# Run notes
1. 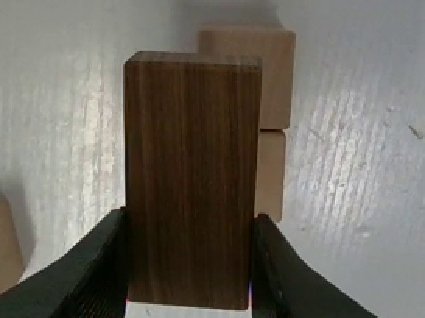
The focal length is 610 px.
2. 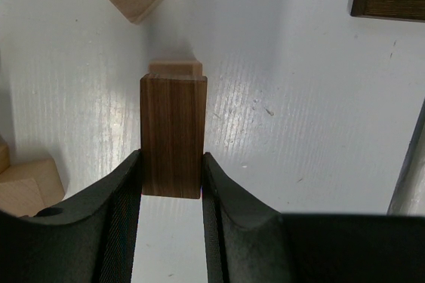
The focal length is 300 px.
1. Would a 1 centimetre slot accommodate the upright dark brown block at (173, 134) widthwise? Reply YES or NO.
NO
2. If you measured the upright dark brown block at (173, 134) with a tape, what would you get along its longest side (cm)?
5.9 centimetres
